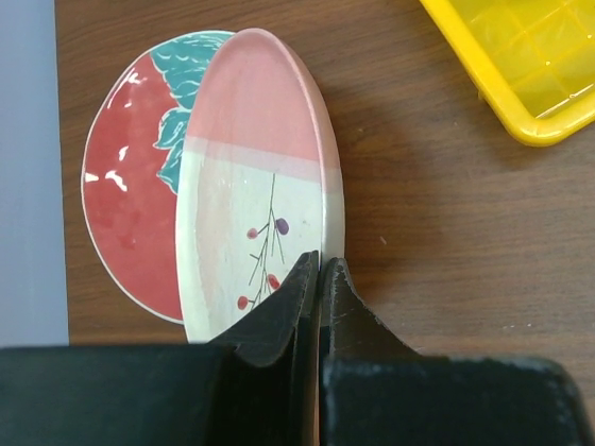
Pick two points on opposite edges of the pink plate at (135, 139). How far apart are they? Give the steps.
Physical span ≈ 19.4 cm
Opposite edges: (123, 291), (166, 42)
Span in the image = √((166 − 123)² + (291 − 42)²) = 253 px
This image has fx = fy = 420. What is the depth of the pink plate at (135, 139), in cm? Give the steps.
Distance = focal length × physical span ÷ span in the image = 420 × 19.4 ÷ 253 = 32.2 cm
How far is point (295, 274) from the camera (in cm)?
11.9
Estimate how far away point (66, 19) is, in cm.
38.5
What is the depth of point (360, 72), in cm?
29.4
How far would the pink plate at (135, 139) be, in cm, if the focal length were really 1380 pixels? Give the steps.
Distance = focal length × physical span ÷ span in the image = 1380 × 19.4 ÷ 253 = 105.8 cm
